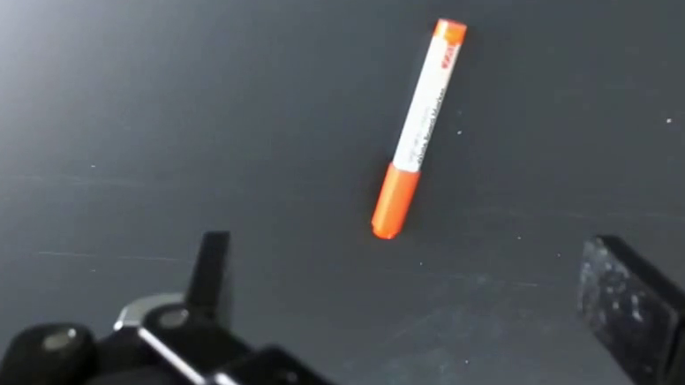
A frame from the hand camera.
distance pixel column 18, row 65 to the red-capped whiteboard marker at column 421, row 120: 25.3 cm
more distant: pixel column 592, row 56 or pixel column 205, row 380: pixel column 592, row 56
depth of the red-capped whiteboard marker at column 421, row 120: 39.1 cm
